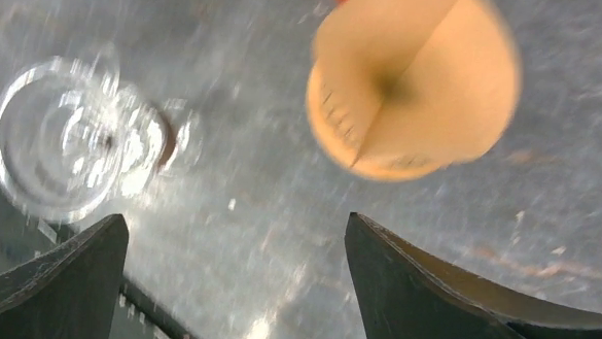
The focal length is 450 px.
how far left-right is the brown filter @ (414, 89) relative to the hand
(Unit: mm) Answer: Approximately 121 millimeters to the right.
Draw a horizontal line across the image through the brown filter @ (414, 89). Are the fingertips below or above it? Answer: In the image, the fingertips are below the brown filter @ (414, 89).
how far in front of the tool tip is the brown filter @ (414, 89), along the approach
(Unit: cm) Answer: About 15.2 centimeters along the axis.
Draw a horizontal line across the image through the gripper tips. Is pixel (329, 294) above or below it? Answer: Pixel (329, 294) appears below the gripper tips in the image.
